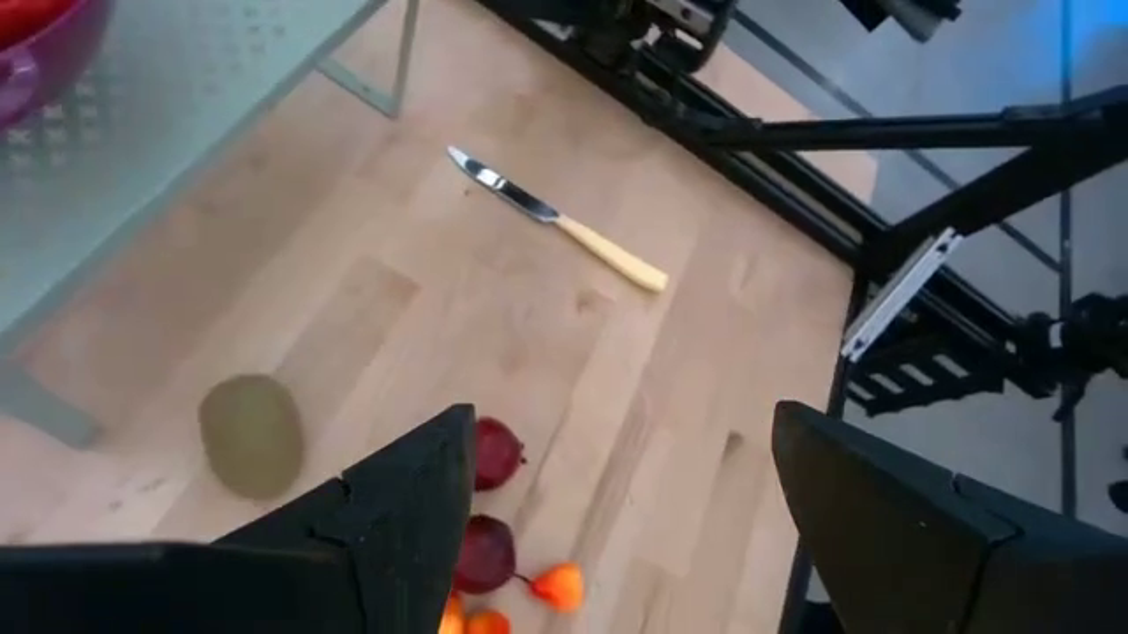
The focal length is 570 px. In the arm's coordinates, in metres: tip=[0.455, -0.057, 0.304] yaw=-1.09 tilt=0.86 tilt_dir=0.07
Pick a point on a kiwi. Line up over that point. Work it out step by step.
Kiwi: pixel (249, 411)
Going straight down, the gripper lands at: (384, 527)
Error right in the image ≈ -0.085 m
Error up in the image ≈ 0.055 m
Image right, in the arm's axes = (cos(yaw), sin(yaw)) = (cos(-1.09), sin(-1.09)) = (0.462, -0.887)
Image up, in the arm's axes = (-sin(yaw), cos(yaw)) = (0.887, 0.462)
Move = error right × image right + error up × image up = -0.085 × (0.462, -0.887) + 0.055 × (0.887, 0.462) = (0.010, 0.101) m
Goal = tip + move = (0.455, -0.057) + (0.010, 0.101) = (0.465, 0.044) m
Distance to move = √(0.010² + 0.101²) = 0.101 m
Lined up already (within 0.02 m)? 0.101 ≥ 0.02, so no
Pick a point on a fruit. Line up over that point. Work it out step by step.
Fruit: pixel (487, 557)
Going straight down, the gripper lands at: (384, 527)
Error right in the image ≈ 0.055 m
Error up in the image ≈ -0.017 m
Image right, in the arm's axes = (cos(yaw), sin(yaw)) = (cos(-1.09), sin(-1.09)) = (0.462, -0.887)
Image up, in the arm's axes = (-sin(yaw), cos(yaw)) = (0.887, 0.462)
Move = error right × image right + error up × image up = 0.055 × (0.462, -0.887) + (-0.017) × (0.887, 0.462) = (0.010, -0.057) m
Goal = tip + move = (0.455, -0.057) + (0.010, -0.057) = (0.465, -0.114) m
Distance to move = √(0.010² + (-0.057)²) = 0.058 m
Lined up already (within 0.02 m)? 0.058 ≥ 0.02, so no
